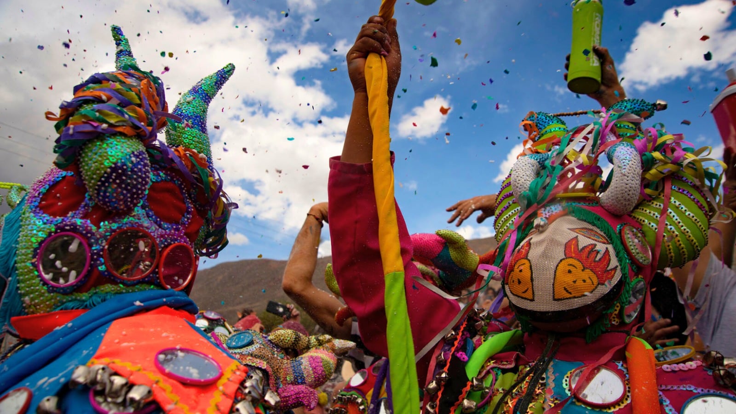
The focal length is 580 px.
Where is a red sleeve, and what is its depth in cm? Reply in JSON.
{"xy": [369, 261], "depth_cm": 100.3}
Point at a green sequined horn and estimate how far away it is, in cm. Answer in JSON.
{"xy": [197, 113], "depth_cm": 103.8}
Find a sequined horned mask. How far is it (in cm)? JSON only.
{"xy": [598, 218], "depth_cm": 108.9}
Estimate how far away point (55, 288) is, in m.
0.769
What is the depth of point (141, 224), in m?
0.819
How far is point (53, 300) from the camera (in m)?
0.772
